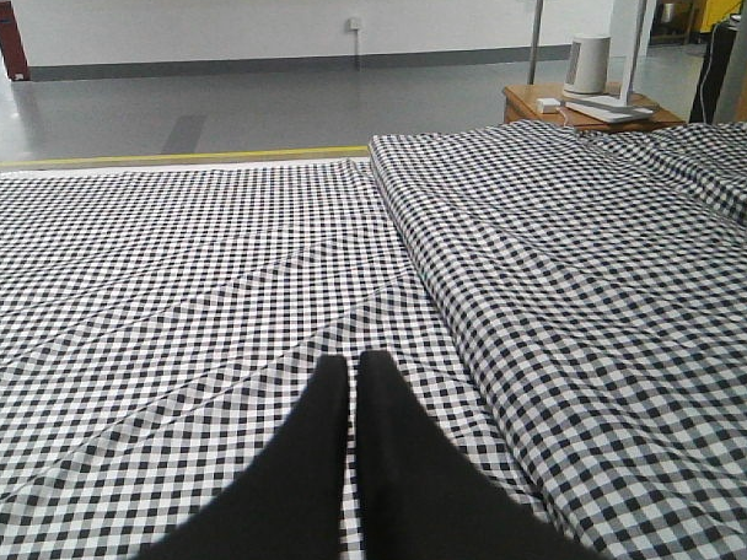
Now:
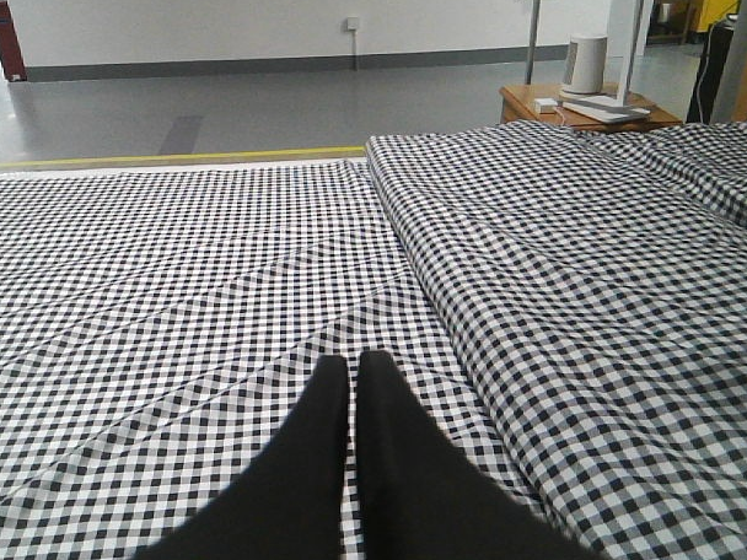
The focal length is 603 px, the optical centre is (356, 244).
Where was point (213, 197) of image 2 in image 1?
[216, 196]
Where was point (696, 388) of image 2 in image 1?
[698, 388]
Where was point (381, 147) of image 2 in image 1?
[383, 147]
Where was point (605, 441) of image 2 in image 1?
[607, 440]
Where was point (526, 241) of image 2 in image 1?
[528, 240]
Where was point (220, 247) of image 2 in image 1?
[223, 246]
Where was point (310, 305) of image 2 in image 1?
[313, 304]
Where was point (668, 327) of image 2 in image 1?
[671, 326]
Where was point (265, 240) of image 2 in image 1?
[269, 239]
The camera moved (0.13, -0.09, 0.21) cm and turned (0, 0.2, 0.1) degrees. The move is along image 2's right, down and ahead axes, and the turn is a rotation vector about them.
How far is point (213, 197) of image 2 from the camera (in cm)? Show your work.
Same point in image 1: (216, 196)
Lens distortion: small
With the camera's turn undone = (216, 196) rotated by (0, -0.2, -0.1) degrees = (214, 196)
Shift in x = 214 - 213 = 1 px, too small to triangulate
Depth ≈ 133.5 cm
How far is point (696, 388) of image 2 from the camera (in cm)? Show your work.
Same point in image 1: (698, 388)
Lens distortion: small
With the camera's turn undone = (698, 388) rotated by (0, -0.2, -0.1) degrees = (695, 387)
Shift in x = 695 - 696 = -1 px, too small to triangulate
Depth ≈ 62.3 cm
